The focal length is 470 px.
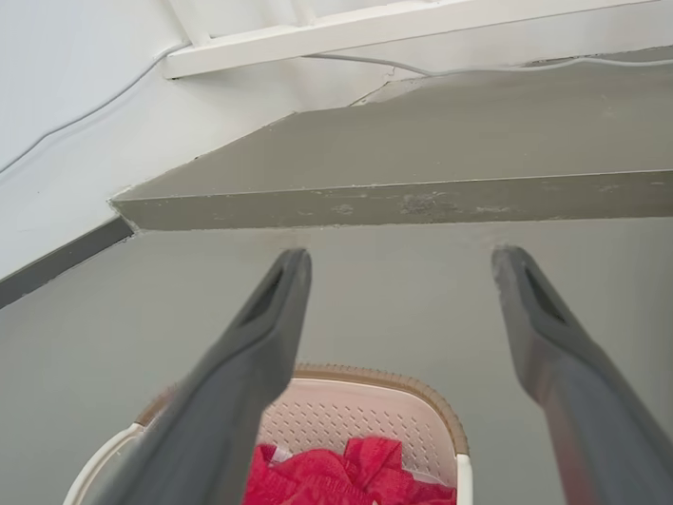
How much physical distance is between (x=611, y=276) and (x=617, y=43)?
458 millimetres

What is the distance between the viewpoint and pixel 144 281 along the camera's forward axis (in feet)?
2.619

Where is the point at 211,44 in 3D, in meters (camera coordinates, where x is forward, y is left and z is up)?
(0.728, 0.192, 0.327)

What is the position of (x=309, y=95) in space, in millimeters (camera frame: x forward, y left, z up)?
(911, 49, 312)

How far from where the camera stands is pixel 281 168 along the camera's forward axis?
767mm

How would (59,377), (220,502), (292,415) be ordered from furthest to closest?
(59,377), (292,415), (220,502)

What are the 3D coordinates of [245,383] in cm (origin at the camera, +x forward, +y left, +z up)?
(8.1, 1.4, -2.2)

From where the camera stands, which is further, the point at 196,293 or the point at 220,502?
the point at 196,293

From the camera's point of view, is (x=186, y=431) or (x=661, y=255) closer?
(x=186, y=431)

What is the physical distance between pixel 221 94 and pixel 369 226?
38.3cm

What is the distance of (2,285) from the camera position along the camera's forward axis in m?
0.869

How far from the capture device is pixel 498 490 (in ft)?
1.316

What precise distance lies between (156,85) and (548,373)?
2.761 feet

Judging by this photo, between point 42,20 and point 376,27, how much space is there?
0.484 m

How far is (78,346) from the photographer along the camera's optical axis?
737mm

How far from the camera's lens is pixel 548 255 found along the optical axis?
55.1 cm

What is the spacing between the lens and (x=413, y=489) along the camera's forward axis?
1.295ft

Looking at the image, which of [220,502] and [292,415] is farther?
[292,415]

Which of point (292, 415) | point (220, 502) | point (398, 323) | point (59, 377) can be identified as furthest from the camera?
point (59, 377)

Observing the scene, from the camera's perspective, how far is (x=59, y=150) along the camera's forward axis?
0.788 metres

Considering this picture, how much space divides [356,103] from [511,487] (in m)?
0.720

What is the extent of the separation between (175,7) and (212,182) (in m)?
0.275

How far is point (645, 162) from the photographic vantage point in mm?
506
